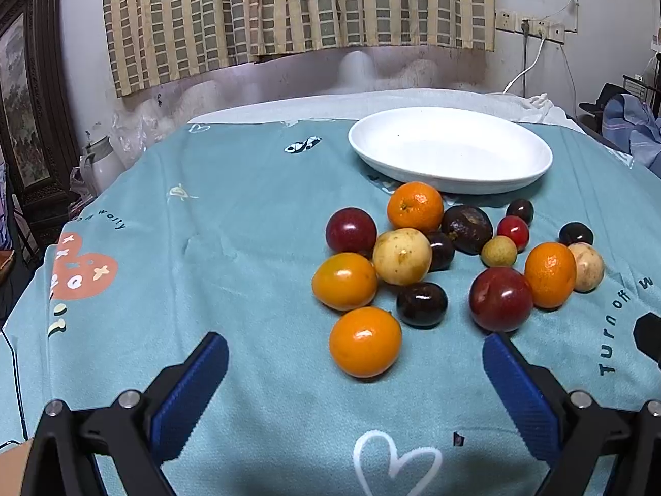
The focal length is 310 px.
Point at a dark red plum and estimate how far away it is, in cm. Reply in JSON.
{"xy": [351, 231], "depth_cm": 22.3}
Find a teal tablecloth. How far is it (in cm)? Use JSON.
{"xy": [232, 247], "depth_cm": 25.8}
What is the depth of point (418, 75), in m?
1.033
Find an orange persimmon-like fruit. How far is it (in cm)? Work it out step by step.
Location: (344, 280)
Endpoints: (321, 265), (372, 300)
Apparent span = √((372 - 321)² + (300 - 265)²) = 62 px
True span ≈ 3.9 cm
Depth = focal length · true span / apparent span = 310 · 3.9 / 62 = 19.5 cm
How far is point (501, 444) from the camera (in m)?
0.121
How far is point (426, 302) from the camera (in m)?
0.181
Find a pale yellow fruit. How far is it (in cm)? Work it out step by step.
Location: (402, 255)
Endpoints: (372, 257), (432, 257)
Apparent span = 432 - 372 = 60 px
True span ≈ 3.7 cm
Depth = focal length · true span / apparent span = 310 · 3.7 / 60 = 19.1 cm
